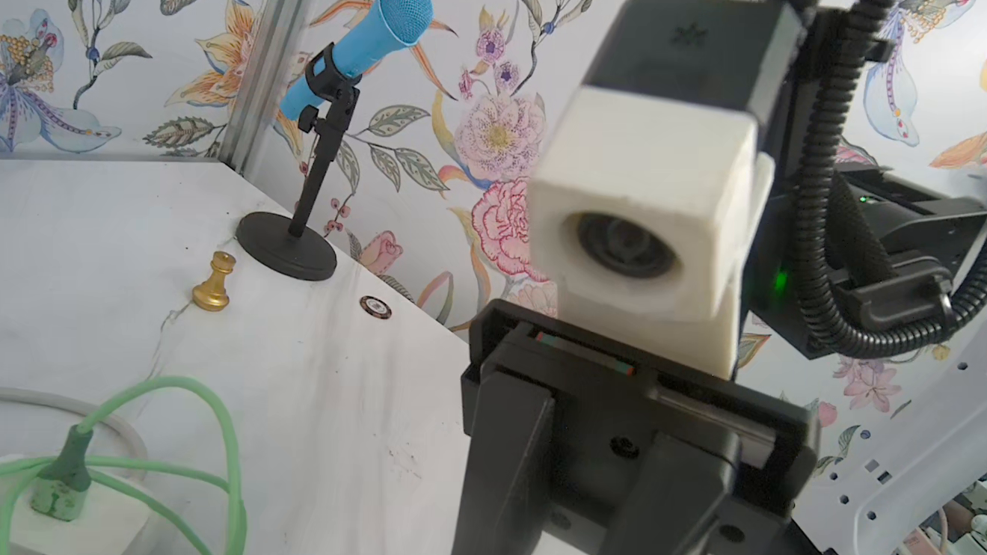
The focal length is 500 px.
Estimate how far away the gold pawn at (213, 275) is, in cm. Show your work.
True size ≈ 4.9 cm
Edge pixels: (208, 310), (217, 251)
Size in the image = √((217 − 208)² + (310 − 251)²) = 60 px
Distance = focal length × true size / size in the image = 500 × 4.9 / 60 = 40.8 cm
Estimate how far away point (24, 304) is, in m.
0.337
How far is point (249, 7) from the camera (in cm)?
64.0
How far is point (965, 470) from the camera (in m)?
0.329
